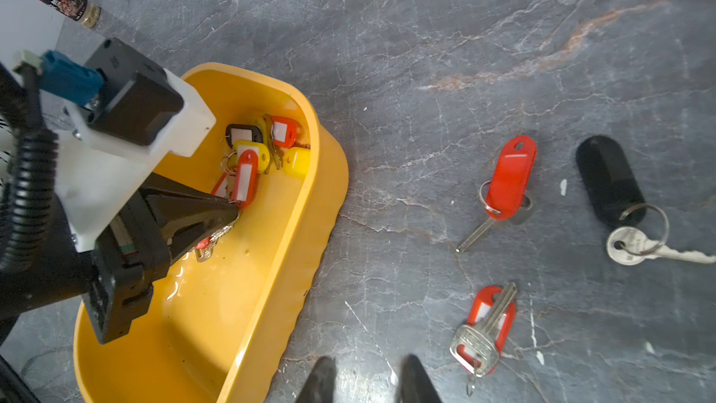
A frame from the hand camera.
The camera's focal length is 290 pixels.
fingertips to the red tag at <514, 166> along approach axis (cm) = 10
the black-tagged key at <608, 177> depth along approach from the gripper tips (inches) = 3
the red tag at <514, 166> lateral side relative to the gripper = right
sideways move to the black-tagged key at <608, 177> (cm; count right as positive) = +13
